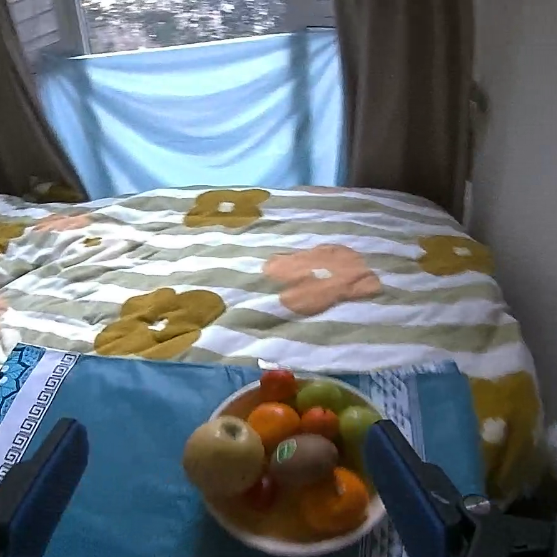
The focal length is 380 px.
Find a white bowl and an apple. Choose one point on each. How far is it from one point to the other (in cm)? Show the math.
White bowl: at (302, 539), depth ≈ 30.2 cm
Apple: at (222, 454), depth ≈ 30.3 cm
Difference in the image plane ≈ 11.4 cm
Depth difference = 30.3 - 30.2 = 0.1 cm
Distance = sqrt(difference in the image plane^2 + depth difference^2) = sqrt(11.4^2 + 0.1^2) = 11.4 cm
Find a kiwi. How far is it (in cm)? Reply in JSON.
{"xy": [302, 459], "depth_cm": 30.3}
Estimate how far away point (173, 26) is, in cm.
120.8
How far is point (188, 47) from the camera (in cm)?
125.2
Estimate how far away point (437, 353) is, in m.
0.678
